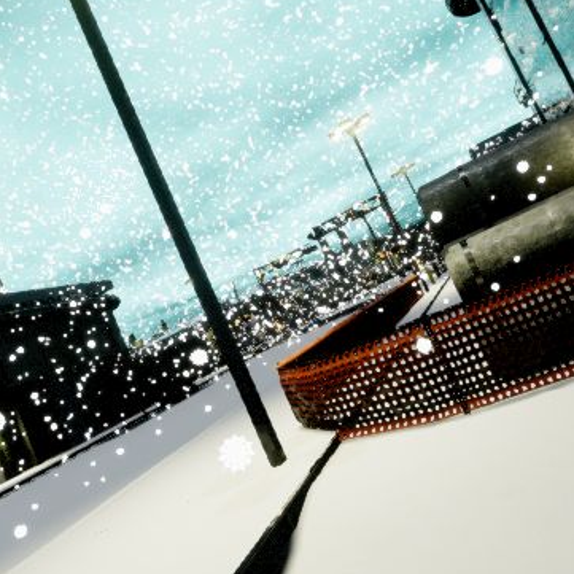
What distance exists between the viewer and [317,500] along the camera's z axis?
5678 mm

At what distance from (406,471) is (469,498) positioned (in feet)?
3.41

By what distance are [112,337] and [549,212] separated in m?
38.6

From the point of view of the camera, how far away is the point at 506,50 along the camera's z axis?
26315 mm

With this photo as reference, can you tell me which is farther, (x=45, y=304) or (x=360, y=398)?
(x=45, y=304)

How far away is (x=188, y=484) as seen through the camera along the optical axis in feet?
27.5

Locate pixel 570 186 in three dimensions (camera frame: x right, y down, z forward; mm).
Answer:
(6892, -2451, 12026)

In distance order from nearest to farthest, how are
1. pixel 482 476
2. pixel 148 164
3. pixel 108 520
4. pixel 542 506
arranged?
pixel 542 506 < pixel 482 476 < pixel 148 164 < pixel 108 520

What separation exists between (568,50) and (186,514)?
19442mm

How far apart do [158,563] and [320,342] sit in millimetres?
6014

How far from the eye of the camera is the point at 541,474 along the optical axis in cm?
400

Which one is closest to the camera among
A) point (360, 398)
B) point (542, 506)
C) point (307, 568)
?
point (542, 506)

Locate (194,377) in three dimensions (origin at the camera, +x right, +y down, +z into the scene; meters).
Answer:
(-6.49, 6.37, 36.84)

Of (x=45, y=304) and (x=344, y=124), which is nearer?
(x=344, y=124)

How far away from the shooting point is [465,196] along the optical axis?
12.7 m

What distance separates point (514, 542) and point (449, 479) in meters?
0.95

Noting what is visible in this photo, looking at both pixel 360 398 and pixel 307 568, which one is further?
pixel 360 398

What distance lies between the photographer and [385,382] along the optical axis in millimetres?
6458

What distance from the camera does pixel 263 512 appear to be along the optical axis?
18.0ft

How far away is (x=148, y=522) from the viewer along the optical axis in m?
7.25

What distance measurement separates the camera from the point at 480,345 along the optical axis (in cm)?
581

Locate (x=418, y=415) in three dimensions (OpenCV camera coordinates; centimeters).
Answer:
(164, 158, 632)

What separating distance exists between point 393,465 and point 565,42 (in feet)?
60.1
